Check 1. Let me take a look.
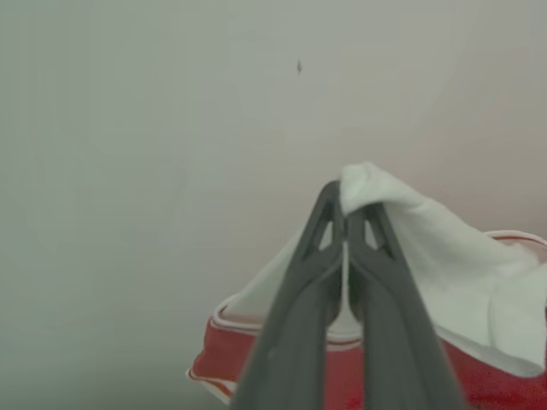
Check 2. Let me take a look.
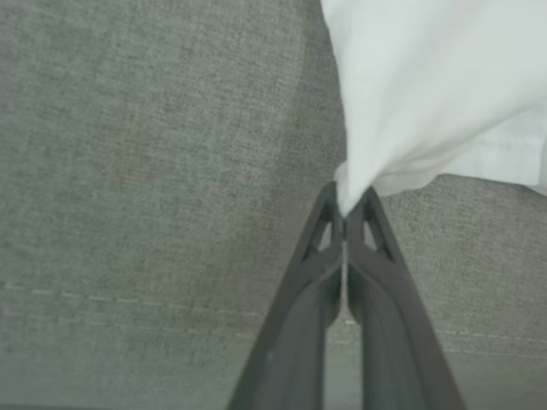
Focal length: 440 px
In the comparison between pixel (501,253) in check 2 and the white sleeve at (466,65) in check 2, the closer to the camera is the white sleeve at (466,65) in check 2.
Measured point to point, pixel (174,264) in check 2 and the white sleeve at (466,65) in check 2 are 98 millimetres apart.
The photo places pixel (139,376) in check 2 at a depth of 122 millimetres.
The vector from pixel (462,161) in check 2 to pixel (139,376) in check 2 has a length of 111 millimetres.
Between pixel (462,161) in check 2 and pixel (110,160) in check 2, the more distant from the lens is pixel (462,161) in check 2.
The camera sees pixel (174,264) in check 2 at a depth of 114 millimetres.
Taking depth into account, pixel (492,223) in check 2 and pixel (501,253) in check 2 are 11 millimetres apart.
